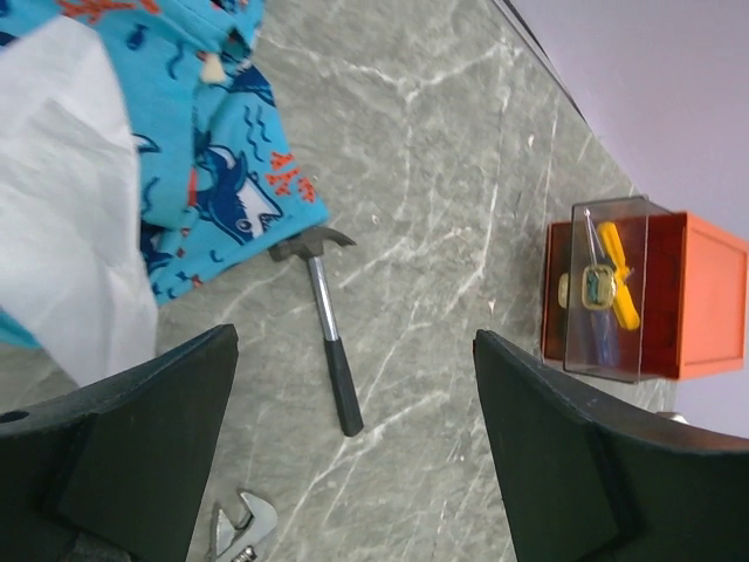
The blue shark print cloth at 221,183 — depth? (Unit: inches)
roughly 11.5 inches
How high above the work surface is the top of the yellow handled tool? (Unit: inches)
roughly 5.4 inches
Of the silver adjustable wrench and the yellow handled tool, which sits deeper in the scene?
the yellow handled tool
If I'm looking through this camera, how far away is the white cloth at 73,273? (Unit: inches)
roughly 8.1 inches
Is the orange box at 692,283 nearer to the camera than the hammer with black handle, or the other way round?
the hammer with black handle
